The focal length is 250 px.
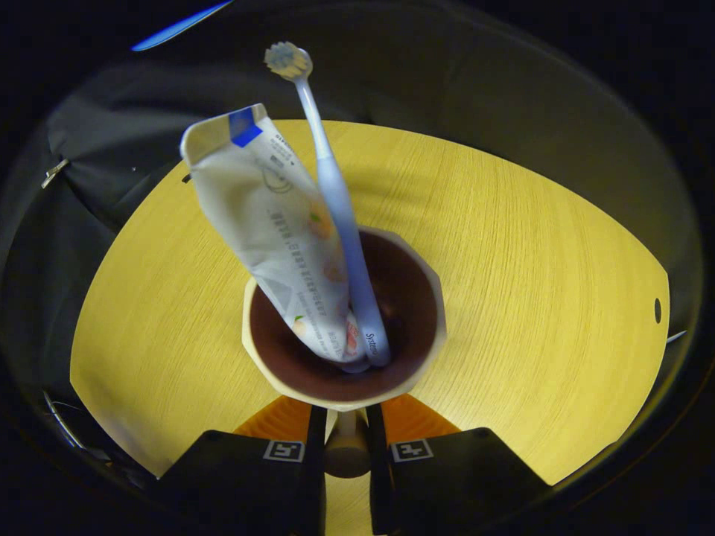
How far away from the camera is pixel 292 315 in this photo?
78mm

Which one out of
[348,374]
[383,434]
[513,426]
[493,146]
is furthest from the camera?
[493,146]

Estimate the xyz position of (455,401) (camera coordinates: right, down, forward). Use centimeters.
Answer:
(9.5, 14.2, 18.1)

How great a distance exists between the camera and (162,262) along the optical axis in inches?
10.98

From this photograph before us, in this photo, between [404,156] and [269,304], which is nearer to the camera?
[269,304]

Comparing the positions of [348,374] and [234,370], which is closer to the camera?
[348,374]

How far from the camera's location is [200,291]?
0.828 feet

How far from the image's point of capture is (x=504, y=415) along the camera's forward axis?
16.4 centimetres

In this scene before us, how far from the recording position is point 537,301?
21.4 cm

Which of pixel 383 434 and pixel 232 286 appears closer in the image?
pixel 383 434

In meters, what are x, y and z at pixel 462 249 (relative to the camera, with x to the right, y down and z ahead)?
(0.117, -0.025, 0.250)

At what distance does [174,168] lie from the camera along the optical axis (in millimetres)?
399

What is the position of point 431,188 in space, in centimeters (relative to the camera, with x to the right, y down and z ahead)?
(9.9, -11.9, 29.2)

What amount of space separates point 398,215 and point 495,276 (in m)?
0.137

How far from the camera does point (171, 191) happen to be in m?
0.356

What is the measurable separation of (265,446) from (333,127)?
0.490 meters

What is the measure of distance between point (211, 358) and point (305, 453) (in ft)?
0.718

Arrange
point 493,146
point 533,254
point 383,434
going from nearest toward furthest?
1. point 383,434
2. point 533,254
3. point 493,146

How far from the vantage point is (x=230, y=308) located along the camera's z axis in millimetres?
240

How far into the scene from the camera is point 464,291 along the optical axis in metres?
0.229

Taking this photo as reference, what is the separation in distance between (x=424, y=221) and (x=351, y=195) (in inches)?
3.92

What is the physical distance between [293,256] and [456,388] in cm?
21.2

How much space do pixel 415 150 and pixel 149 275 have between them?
0.474 meters
